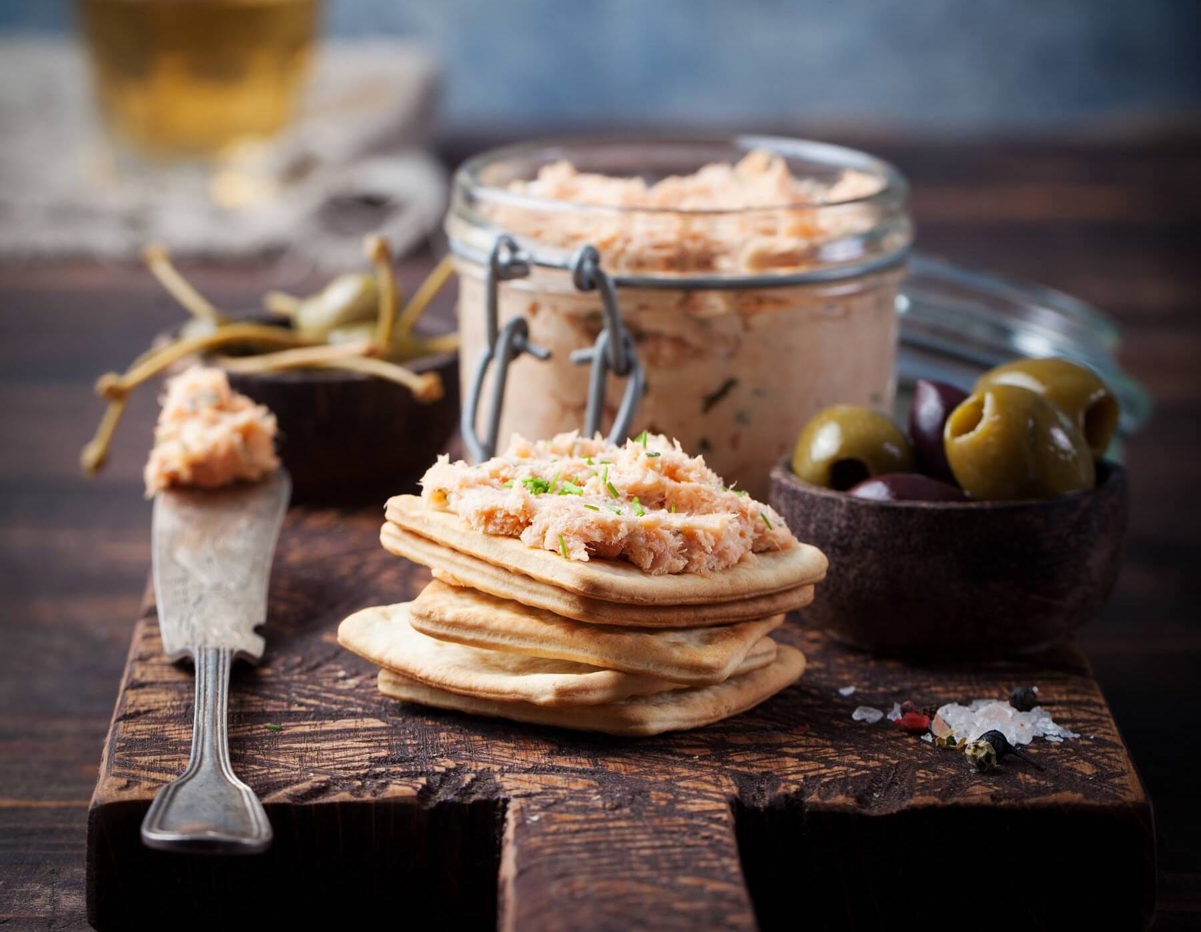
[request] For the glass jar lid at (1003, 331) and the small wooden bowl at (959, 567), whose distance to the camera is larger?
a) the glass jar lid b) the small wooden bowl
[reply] a)
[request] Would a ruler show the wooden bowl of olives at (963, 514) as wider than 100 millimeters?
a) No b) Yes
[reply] a)
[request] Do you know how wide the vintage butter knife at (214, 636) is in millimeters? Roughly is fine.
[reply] 18 millimeters
